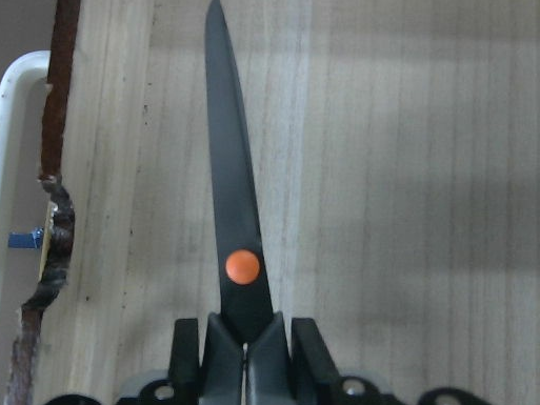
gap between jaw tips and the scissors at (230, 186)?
~2.1in
